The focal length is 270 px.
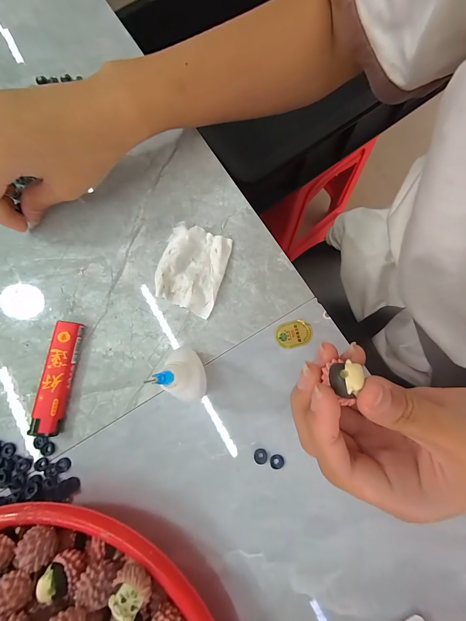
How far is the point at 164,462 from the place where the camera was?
18.2cm

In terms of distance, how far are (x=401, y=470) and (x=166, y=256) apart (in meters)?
0.20

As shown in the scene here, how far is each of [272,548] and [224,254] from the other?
20.1 cm

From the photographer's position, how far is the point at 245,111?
0.766 ft

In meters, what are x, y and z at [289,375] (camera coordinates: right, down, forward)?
(0.041, 0.047, 0.191)

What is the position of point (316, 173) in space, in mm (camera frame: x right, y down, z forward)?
(152, -250, 489)

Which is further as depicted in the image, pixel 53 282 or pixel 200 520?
pixel 53 282

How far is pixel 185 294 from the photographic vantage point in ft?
0.66

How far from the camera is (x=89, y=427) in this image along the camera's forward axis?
189 mm

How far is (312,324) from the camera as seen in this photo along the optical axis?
199 millimetres

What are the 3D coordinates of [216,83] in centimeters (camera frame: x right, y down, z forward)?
(-1.2, -16.9, 19.9)

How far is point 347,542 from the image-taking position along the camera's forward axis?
0.17 metres

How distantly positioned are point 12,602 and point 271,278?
0.23m

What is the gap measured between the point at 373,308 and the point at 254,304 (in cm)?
20.0

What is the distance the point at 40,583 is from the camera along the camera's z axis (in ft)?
0.45

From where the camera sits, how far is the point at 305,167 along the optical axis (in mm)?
446

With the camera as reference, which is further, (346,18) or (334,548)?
(346,18)

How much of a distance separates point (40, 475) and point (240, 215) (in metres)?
0.24

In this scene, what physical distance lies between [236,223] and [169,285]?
0.07 metres

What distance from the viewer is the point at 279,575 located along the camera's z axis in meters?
0.17

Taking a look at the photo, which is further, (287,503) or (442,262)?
(442,262)
